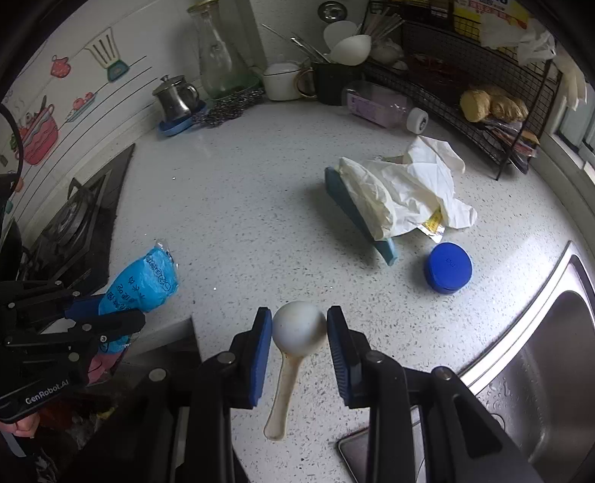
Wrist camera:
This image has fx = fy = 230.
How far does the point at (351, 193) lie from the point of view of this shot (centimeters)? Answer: Roughly 21.5cm.
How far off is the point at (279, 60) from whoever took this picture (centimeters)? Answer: Estimated at 36.6cm.
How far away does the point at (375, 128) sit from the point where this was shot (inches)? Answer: About 12.8in.
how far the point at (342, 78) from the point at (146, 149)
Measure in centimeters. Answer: Approximately 45.5cm.
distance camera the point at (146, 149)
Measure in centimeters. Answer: Around 43.4cm.
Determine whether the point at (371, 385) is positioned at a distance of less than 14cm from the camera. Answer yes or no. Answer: Yes.
